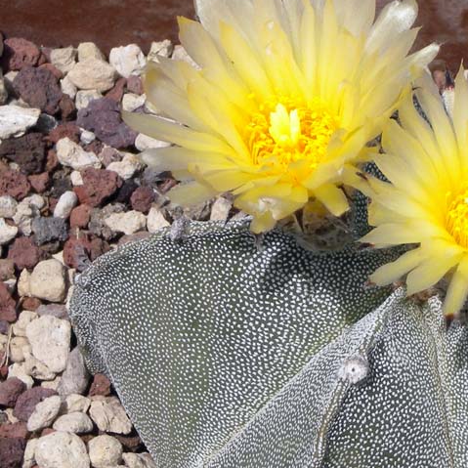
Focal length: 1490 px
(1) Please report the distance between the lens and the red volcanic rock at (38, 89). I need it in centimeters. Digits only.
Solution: 36.2
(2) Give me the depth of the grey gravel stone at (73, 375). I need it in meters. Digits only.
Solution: 0.330
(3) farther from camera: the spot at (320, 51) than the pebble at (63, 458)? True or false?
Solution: false
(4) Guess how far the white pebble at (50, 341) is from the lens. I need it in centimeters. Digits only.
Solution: 33.4
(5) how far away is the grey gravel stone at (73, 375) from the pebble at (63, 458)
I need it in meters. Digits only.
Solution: 0.021
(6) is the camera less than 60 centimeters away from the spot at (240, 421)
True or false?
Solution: true
